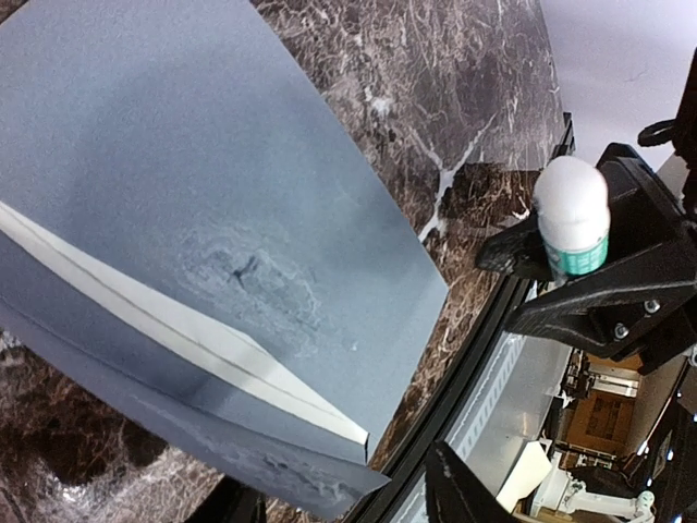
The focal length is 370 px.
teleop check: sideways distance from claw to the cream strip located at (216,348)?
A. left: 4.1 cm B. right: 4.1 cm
A
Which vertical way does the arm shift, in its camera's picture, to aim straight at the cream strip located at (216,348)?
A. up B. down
A
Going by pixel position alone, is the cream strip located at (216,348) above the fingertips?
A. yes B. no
A
